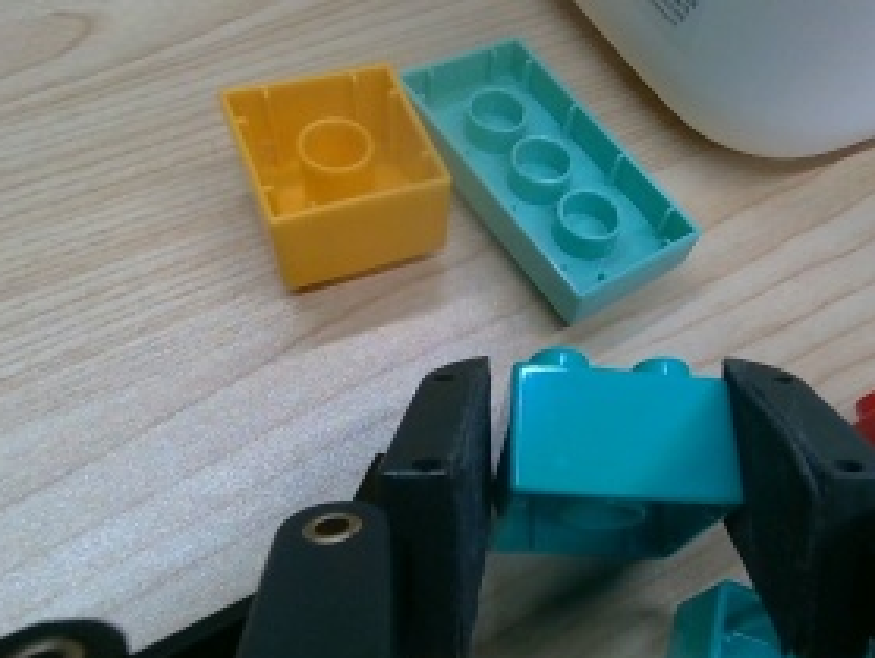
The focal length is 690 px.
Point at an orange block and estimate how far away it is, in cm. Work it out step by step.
Pixel: (344, 168)
Endpoints: (313, 77), (378, 265)
Apparent size = √((378 − 313)² + (265 − 77)²) = 199 px
True size ≈ 3.6 cm
Depth = focal length × true size ÷ apparent size = 690 × 3.6 ÷ 199 = 12.5 cm
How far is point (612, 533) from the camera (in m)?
0.104
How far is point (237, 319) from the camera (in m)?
0.125
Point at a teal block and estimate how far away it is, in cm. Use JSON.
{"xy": [590, 228], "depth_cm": 13.9}
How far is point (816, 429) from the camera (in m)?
0.077
